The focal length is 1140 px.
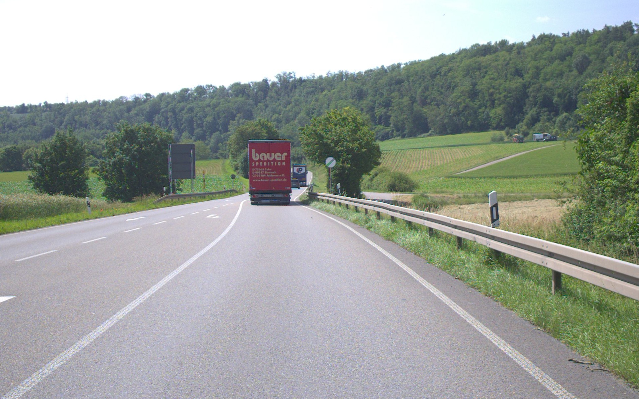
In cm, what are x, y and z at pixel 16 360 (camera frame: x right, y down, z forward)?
(-254, 139, 960)

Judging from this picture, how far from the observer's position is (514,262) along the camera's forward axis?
17.2 metres

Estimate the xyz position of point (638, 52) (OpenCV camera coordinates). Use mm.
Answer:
(6423, -2837, 22774)

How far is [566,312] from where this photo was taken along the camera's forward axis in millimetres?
12049

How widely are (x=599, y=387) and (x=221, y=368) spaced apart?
298 centimetres

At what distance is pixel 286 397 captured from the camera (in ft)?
26.0

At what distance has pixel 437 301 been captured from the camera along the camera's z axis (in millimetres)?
14259

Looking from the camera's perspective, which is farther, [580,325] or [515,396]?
[580,325]

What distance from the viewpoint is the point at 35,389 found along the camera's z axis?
27.0 feet

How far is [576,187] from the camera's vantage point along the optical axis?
84.4 ft

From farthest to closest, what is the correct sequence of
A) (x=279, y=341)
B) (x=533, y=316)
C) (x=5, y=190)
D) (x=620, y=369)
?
(x=5, y=190), (x=533, y=316), (x=279, y=341), (x=620, y=369)

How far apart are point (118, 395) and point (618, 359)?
4.04 meters

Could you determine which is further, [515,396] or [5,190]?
[5,190]

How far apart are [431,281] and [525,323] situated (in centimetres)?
491

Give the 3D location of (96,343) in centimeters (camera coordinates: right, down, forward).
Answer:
(-204, 136, 1049)

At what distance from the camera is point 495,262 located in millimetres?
17263

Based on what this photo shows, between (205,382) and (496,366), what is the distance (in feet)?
7.96

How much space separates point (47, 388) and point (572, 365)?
4.20m

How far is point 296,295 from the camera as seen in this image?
15.0m

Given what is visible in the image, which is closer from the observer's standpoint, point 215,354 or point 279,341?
point 215,354

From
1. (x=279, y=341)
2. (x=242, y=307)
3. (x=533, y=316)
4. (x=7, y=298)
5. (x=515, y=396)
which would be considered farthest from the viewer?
(x=7, y=298)

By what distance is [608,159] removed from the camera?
81.6 ft

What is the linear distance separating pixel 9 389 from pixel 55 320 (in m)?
3.99
